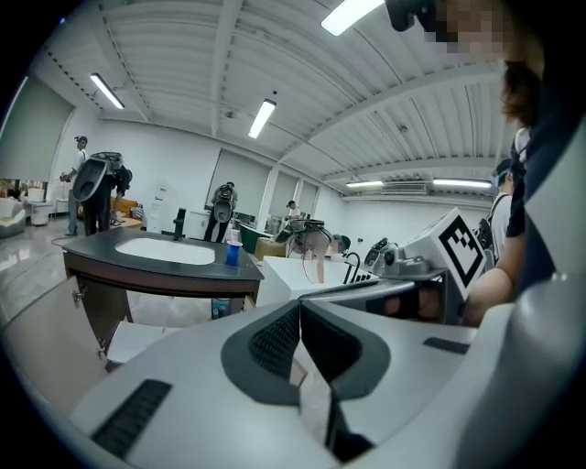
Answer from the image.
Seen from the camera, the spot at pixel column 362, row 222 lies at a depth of 459 cm.
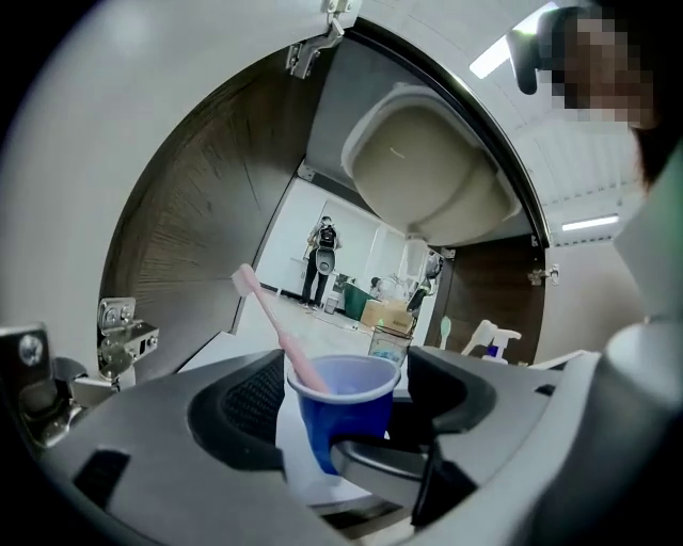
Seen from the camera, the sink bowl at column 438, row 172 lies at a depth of 27 cm.
